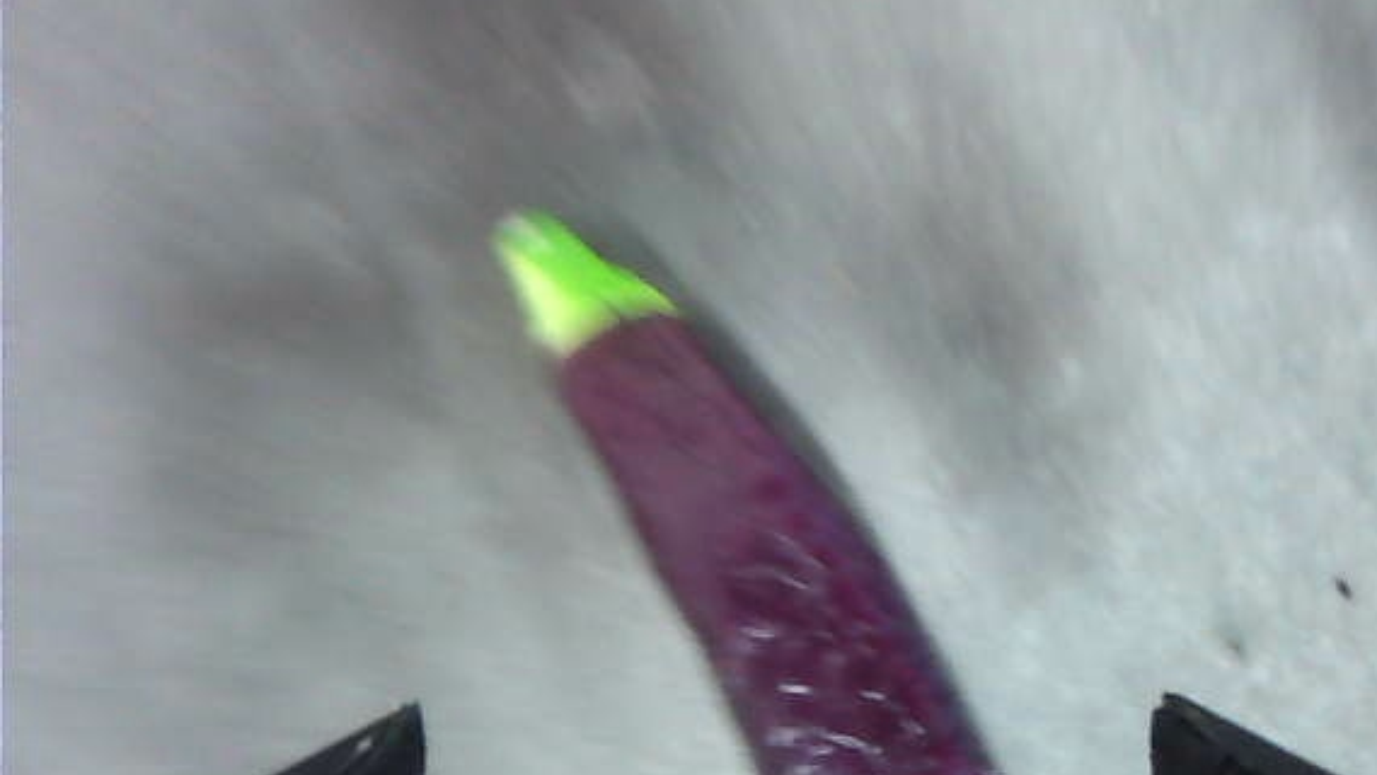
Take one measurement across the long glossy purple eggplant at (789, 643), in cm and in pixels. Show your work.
Actual size ≈ 3.5 cm
Edge pixels: (719, 678), (899, 589)
Apparent size = √((899 - 719)² + (678 - 589)²) = 201 px
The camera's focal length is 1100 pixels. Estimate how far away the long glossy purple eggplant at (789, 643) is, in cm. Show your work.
Distance from the camera = focal length × actual size / apparent size = 1100 × 3.5 / 201 = 19.2 cm
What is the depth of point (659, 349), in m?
0.189
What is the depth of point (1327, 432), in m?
0.224
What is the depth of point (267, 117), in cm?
20.4
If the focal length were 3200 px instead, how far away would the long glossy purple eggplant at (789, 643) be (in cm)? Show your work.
Distance from the camera = focal length × actual size / apparent size = 3200 × 3.5 / 201 = 55.7 cm
